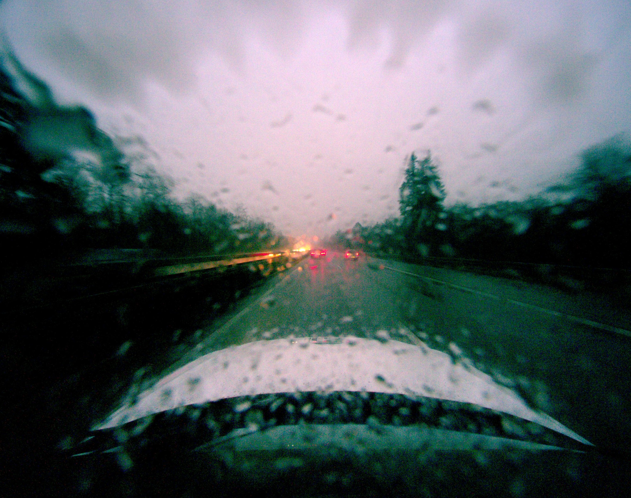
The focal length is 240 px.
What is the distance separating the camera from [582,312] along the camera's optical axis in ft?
17.8

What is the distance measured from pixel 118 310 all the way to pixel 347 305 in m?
5.60

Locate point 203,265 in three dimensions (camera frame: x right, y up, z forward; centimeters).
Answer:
(-433, -67, 877)

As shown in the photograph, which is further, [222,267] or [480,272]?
[480,272]

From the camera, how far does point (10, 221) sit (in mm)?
24699

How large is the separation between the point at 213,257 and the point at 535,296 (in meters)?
10.5

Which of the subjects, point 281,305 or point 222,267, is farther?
point 222,267

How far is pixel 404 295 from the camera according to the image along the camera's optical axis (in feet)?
25.1

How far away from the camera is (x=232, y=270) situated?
10011 millimetres

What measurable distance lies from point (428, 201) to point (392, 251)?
37996mm

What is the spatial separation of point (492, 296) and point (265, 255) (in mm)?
14606

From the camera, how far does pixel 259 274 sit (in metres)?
11.4

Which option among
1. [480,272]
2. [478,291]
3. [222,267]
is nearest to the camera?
[478,291]

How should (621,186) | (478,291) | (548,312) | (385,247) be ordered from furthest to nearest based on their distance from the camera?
(385,247) > (621,186) > (478,291) > (548,312)

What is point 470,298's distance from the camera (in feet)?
22.7

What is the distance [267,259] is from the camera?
18.2m

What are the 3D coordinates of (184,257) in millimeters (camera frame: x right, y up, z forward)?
(-4150, -304, 7236)

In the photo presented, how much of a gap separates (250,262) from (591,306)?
1365cm

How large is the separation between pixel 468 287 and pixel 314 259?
777 inches

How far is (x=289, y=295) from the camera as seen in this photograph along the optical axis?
26.7 ft

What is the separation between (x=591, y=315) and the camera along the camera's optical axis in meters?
5.10

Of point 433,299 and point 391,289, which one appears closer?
point 433,299

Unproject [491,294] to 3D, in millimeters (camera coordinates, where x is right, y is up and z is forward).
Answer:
(5474, -1462, 7523)
